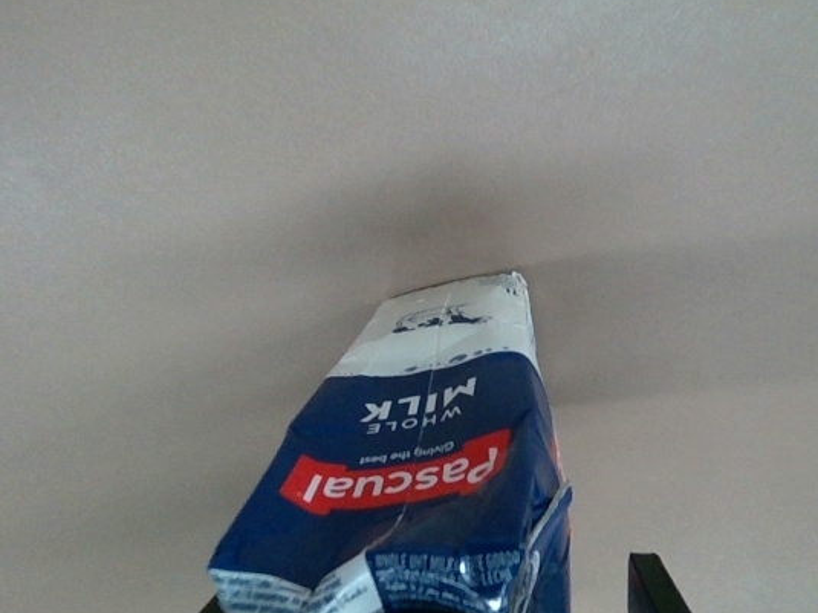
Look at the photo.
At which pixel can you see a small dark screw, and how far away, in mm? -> no small dark screw in this image
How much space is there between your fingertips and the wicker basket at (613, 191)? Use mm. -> no wicker basket visible
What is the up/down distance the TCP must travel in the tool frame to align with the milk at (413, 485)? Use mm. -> up: 32 mm
